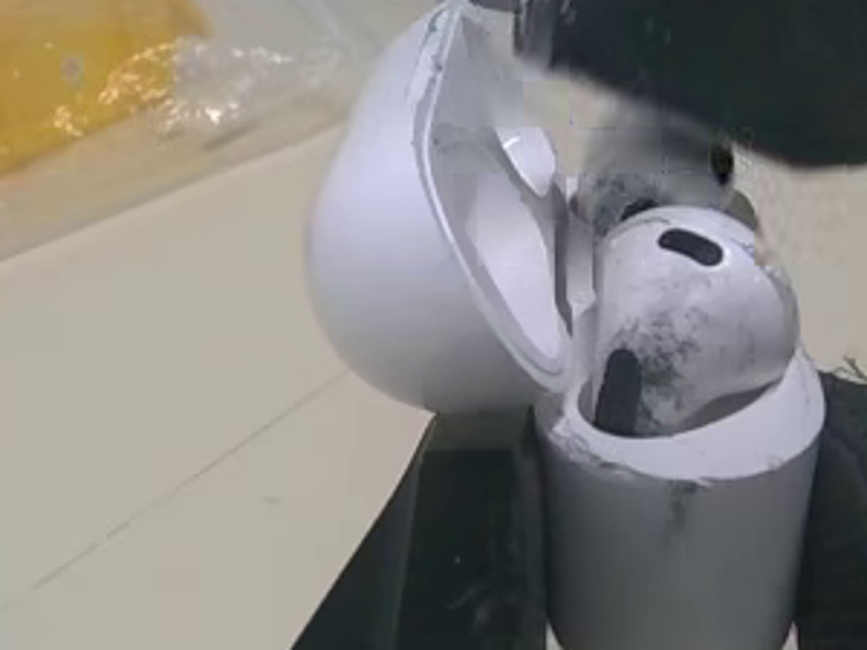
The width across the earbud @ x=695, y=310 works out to 1.3 cm.
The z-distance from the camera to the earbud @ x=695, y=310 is 7.5 cm.
